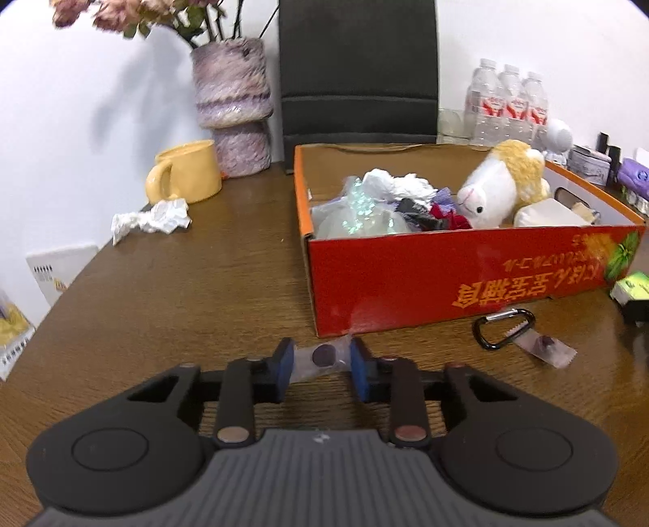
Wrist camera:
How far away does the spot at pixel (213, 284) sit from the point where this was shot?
24.2 centimetres from the camera.

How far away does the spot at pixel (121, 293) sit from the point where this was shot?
23.9 centimetres from the camera.

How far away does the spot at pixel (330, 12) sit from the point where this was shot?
34.2 centimetres from the camera.

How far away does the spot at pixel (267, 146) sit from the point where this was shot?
50.7 centimetres from the camera.

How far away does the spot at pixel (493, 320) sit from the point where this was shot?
18.5 centimetres from the camera.

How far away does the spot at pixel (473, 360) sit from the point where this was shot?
16.3 centimetres from the camera.

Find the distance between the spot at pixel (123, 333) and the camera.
It's about 19.6 centimetres away.

